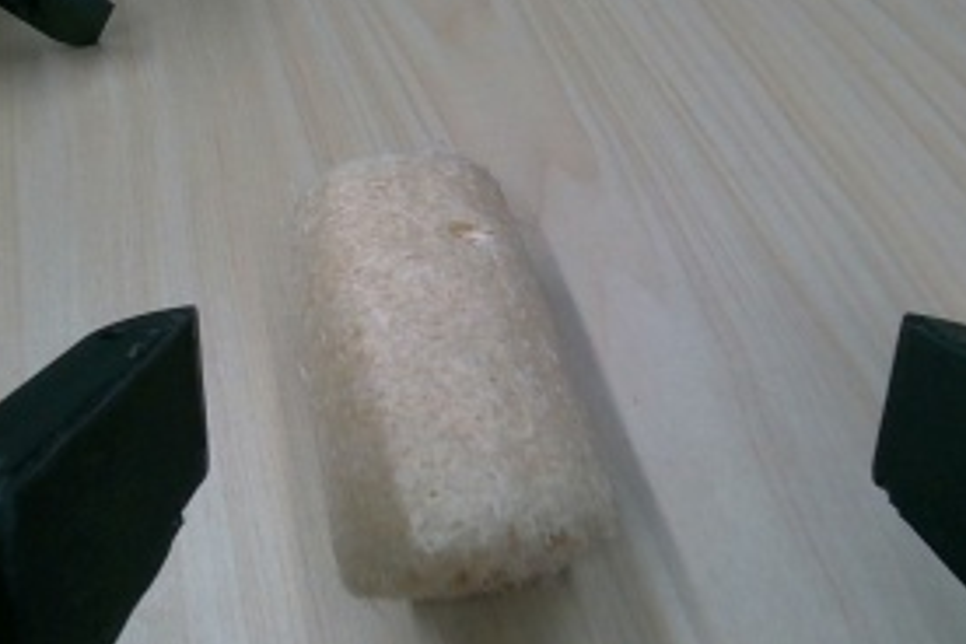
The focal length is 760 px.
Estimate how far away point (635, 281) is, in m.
0.19
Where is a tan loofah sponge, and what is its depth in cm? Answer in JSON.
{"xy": [467, 488], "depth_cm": 11.5}
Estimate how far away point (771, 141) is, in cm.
20.9
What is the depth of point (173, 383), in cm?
8.0
